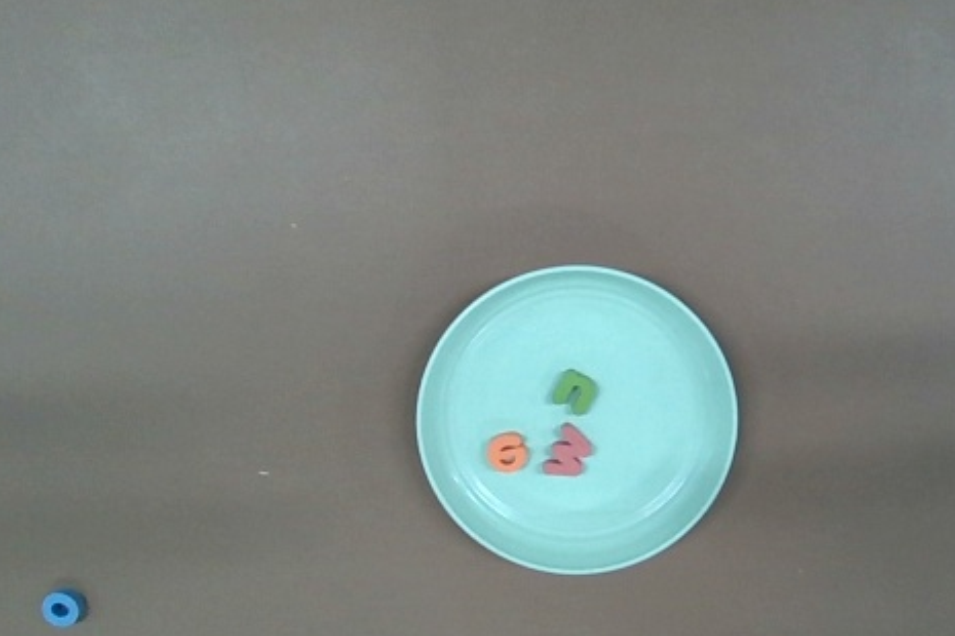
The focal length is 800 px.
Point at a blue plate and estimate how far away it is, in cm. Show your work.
Pixel: (658, 421)
Edges: (417, 420), (736, 420)
Size in pixels = 736 - 417 = 319 px
Physical size: about 19.7 cm
Depth = focal length * physical size / size in pixels = 800 * 19.7 / 319 = 49.4 cm
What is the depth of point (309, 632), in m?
0.55
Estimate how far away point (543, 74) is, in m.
0.47
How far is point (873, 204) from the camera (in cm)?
48.6
